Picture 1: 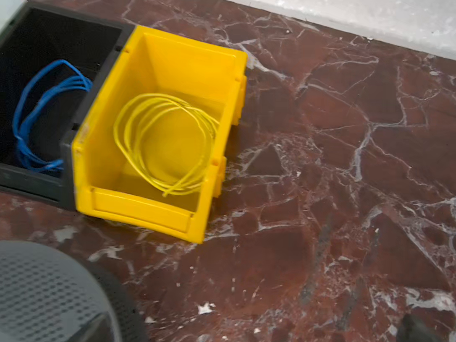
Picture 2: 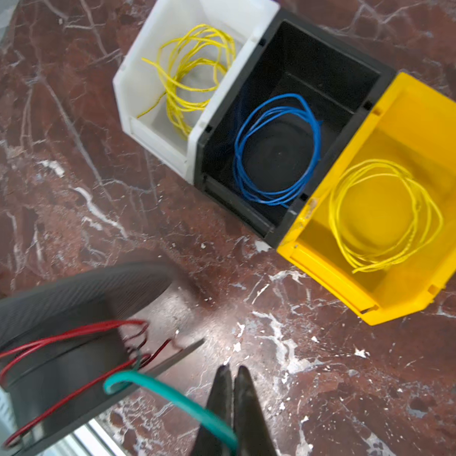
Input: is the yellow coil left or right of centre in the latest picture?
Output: right
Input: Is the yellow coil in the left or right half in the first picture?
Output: left
